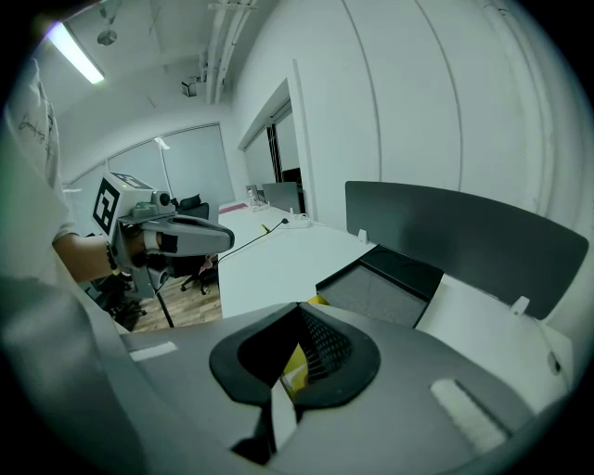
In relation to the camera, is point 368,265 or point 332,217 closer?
point 368,265

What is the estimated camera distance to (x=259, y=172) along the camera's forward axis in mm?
2078

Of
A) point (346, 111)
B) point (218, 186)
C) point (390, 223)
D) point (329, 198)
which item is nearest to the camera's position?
point (390, 223)

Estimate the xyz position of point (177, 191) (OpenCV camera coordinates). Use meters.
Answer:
(-2.249, -0.791, 2.065)

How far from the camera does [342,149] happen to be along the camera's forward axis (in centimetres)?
62.2

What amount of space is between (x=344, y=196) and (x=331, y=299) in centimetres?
59.1

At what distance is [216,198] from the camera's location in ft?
8.13

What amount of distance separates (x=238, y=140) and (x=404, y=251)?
2.92 meters

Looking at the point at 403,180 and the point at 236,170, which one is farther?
the point at 236,170

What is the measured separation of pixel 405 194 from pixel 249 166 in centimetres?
271.2

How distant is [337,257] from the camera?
0.51 metres

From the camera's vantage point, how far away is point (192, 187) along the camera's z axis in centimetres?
219.1

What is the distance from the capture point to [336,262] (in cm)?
48.4

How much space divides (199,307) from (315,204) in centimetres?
158.2

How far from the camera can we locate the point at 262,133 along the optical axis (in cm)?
159.2

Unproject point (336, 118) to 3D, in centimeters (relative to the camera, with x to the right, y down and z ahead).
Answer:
(18.7, -57.6, 56.6)

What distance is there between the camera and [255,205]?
140.6 centimetres

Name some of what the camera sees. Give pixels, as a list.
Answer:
- ceiling strip light (76, 54)
